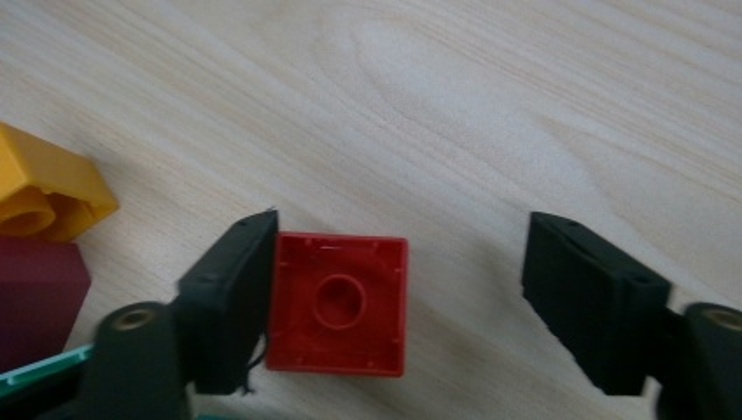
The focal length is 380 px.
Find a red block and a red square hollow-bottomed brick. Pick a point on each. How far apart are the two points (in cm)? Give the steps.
Red block: pixel (44, 279), depth: about 9.6 cm
Red square hollow-bottomed brick: pixel (336, 328), depth: about 9.9 cm
Offset across the image: about 7.5 cm
Depth offset = 9.9 - 9.6 = 0.3 cm
Total distance = sqrt(offset across the image^2 + depth offset^2) = sqrt(7.5^2 + 0.3^2) = 7.5 cm
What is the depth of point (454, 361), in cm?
10.8
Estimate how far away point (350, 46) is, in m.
0.127
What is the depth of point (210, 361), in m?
0.063
